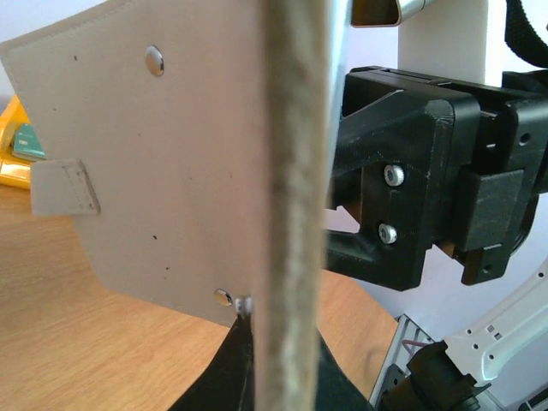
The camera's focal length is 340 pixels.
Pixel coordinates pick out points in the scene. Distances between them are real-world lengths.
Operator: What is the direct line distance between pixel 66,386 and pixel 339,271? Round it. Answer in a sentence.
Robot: The distance separating pixel 66,386 and pixel 339,271 is roughly 12in.
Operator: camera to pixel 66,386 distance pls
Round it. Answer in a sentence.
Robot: In camera coordinates, pixel 66,386 has a depth of 12in.
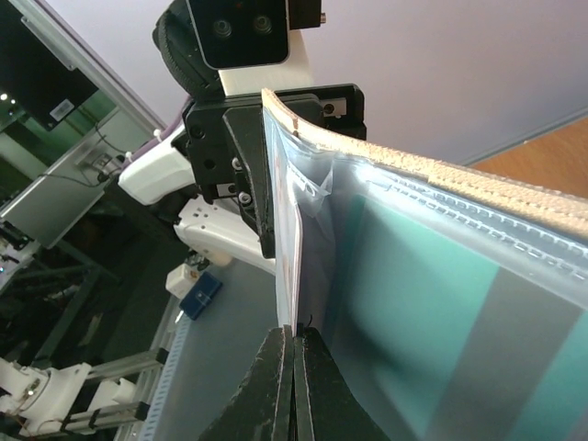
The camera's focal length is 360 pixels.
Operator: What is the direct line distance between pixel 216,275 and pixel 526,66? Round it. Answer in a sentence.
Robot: The distance separating pixel 216,275 and pixel 526,66 is roughly 30in.
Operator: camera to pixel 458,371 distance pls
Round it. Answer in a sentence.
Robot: In camera coordinates, pixel 458,371 has a depth of 3in.
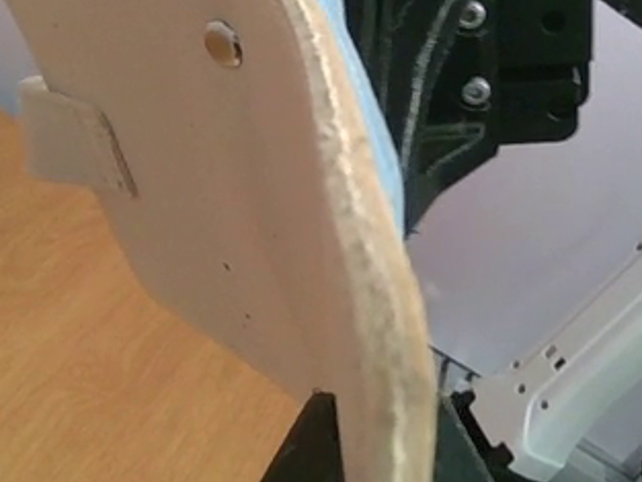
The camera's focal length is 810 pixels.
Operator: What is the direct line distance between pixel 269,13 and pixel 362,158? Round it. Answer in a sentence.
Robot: The distance separating pixel 269,13 and pixel 362,158 is roughly 1in.
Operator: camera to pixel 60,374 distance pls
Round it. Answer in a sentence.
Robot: In camera coordinates, pixel 60,374 has a depth of 24in.
